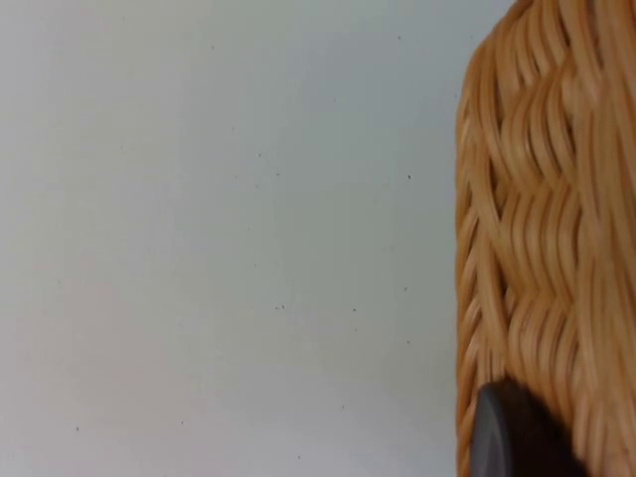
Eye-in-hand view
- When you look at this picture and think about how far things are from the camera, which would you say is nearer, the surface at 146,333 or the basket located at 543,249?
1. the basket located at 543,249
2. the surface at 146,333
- 1.
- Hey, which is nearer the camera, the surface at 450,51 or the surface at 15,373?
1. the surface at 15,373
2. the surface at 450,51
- 1.
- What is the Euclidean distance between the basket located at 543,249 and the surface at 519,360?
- 2.0cm
